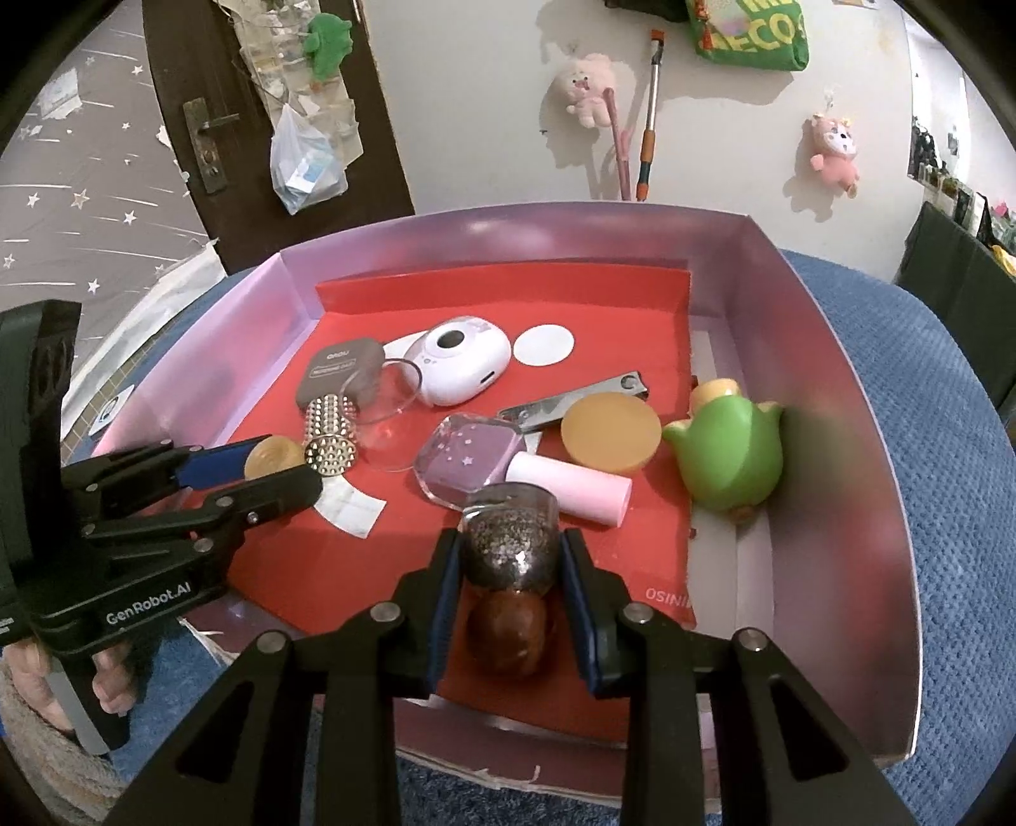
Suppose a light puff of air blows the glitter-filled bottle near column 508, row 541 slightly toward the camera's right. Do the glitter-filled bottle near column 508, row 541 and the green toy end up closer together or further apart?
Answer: closer together
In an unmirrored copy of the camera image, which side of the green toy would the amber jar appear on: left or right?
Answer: left
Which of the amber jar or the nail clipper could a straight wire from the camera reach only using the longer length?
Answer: the nail clipper
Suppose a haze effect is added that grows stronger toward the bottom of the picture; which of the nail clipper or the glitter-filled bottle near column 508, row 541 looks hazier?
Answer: the glitter-filled bottle
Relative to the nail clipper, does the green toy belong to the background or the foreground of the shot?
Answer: the foreground
